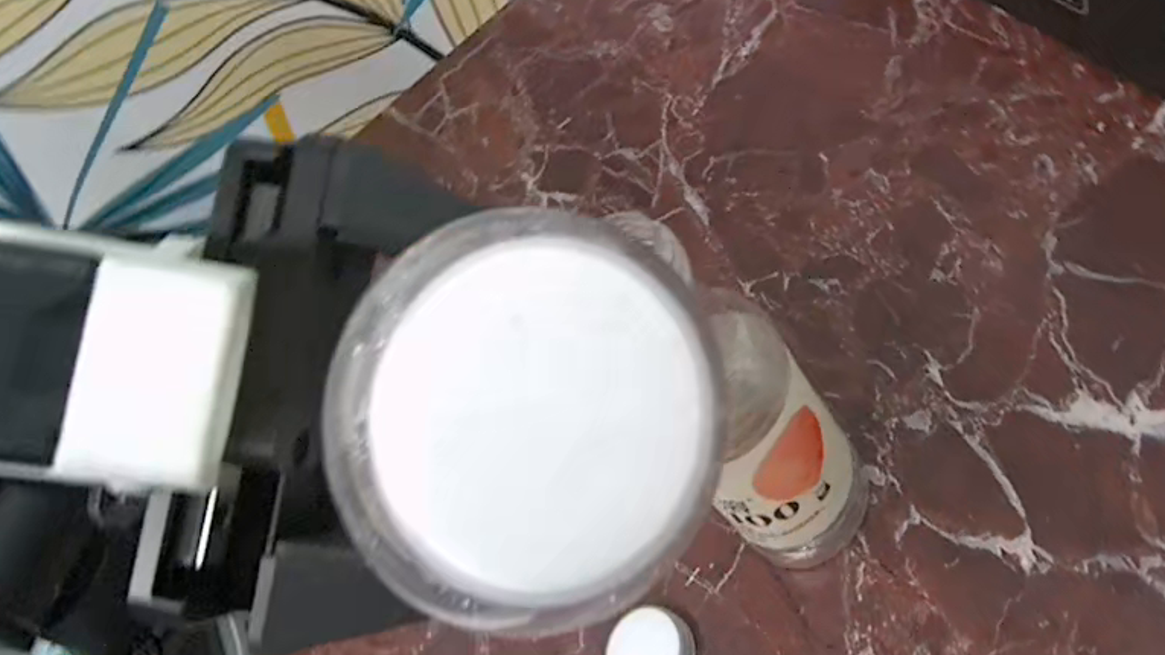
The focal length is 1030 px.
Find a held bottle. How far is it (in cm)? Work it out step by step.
Position in the image: (512, 607)
Edge pixels: (322, 421), (724, 421)
Span in pixels = 724 - 322 = 402 px
True span ≈ 4.4 cm
Distance = focal length * true span / span in pixels = 1030 * 4.4 / 402 = 11.3 cm
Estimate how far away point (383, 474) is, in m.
0.109
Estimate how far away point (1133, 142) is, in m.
0.521
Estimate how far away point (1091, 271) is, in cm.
49.0
